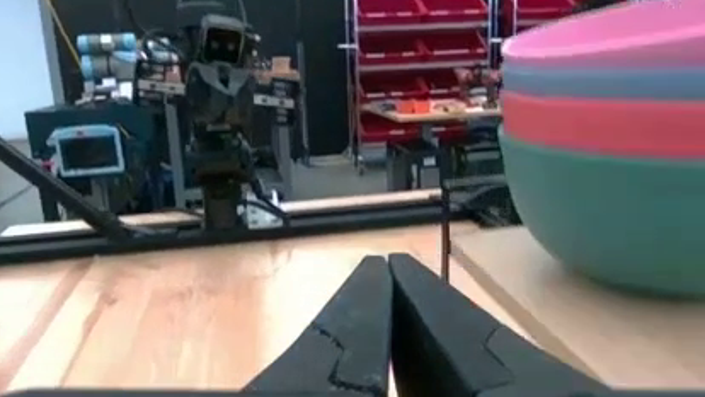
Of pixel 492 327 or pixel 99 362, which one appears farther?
pixel 99 362

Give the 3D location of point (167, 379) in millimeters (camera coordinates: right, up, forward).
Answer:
(-156, -152, 460)

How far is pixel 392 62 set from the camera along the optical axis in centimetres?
425.6

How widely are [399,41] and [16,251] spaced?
3878 millimetres

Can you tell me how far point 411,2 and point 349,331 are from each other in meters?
4.492

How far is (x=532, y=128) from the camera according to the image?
9.51 inches

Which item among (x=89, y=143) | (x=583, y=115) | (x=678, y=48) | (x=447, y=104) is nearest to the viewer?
(x=678, y=48)

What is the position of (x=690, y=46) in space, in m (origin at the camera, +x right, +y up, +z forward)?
(0.114, 0.051, 0.189)

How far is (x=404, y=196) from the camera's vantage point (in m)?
0.908

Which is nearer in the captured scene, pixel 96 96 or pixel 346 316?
pixel 346 316

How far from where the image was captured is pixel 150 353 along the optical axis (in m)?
0.499

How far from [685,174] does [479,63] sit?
14.074 feet

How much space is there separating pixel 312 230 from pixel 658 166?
604 mm

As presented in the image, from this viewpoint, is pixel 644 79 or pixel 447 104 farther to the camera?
pixel 447 104

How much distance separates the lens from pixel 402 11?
426.2 cm

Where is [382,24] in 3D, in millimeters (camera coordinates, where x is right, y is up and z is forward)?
(224, 1335, 4205)

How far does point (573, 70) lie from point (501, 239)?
13.6 cm

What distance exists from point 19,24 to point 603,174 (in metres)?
5.434

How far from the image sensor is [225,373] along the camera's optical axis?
1.521ft

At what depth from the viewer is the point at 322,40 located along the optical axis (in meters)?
4.510

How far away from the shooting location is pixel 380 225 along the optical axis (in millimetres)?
799

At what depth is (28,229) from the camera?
845mm

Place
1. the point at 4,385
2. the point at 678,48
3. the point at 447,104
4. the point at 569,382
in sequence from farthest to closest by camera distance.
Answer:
the point at 447,104 → the point at 4,385 → the point at 678,48 → the point at 569,382
